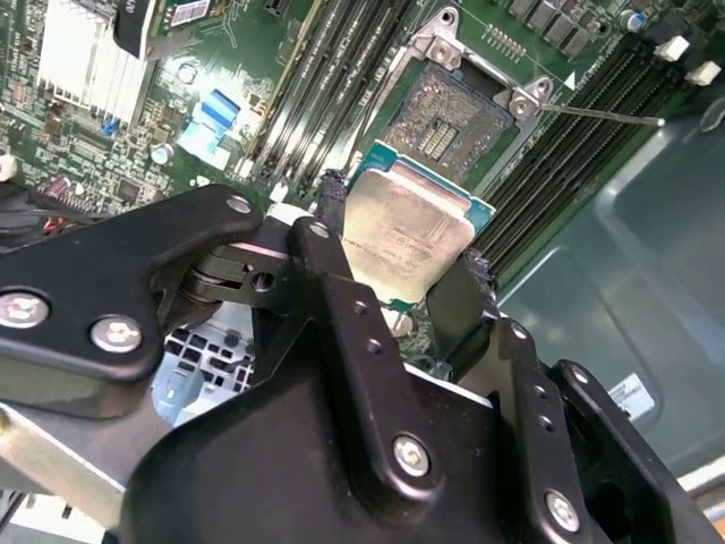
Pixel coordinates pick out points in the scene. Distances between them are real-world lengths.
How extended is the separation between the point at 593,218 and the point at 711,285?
8.0cm

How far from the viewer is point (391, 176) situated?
13.5 cm

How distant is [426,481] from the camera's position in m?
0.059

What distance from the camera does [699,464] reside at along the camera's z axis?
0.135 m

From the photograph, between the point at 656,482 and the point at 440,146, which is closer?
the point at 656,482

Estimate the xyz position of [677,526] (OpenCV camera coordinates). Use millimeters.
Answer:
(55, 45, 78)

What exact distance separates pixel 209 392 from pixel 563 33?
238mm

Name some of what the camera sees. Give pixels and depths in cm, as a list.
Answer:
- case wall [634, 261]: 20.2 cm
- thin locking lever [600, 113]: 20.9 cm
- cpu [407, 237]: 14.5 cm

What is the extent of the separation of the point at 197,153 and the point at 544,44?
0.173 metres

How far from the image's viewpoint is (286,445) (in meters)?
0.062

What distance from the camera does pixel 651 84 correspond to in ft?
0.677

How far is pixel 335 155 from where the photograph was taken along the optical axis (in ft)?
0.765

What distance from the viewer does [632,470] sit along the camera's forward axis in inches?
3.51

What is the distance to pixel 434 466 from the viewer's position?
6.2cm

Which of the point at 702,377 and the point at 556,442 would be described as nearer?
the point at 556,442

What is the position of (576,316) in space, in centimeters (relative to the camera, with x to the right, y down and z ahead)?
(10.5, 2.3, 21.9)

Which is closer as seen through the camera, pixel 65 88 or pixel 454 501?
pixel 454 501

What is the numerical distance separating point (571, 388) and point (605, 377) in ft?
0.322
